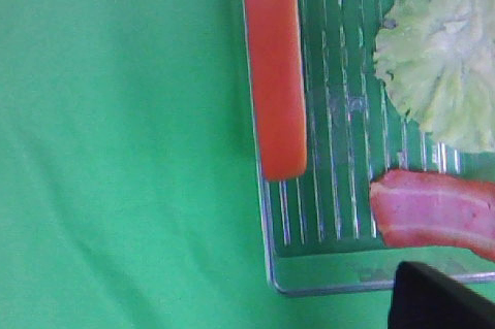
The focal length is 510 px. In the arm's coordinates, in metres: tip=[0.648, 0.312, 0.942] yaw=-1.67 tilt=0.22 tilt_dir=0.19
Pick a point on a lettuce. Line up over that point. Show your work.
Lettuce: pixel (447, 42)
Spot straight below the gripper: (201, 168)
Offset right in the picture: about 0.143 m
Offset up in the picture: about 0.081 m
Picture right, in the arm's axes = (cos(yaw), sin(yaw)) = (cos(-1.67), sin(-1.67)) = (-0.099, -0.995)
Picture up, in the arm's axes = (-sin(yaw), cos(yaw)) = (0.995, -0.099)
Move = offset right * picture right + offset up * picture up = 0.143 * (-0.099, -0.995) + 0.081 * (0.995, -0.099) = (0.066, -0.150) m
New position = tip + move = (0.648, 0.312) + (0.066, -0.150) = (0.714, 0.162) m
Distance to move = sqrt(0.066^2 + (-0.150)^2) = 0.164 m
Lined up to begin with (within 0.02 m)? 0.164 >= 0.02, so no
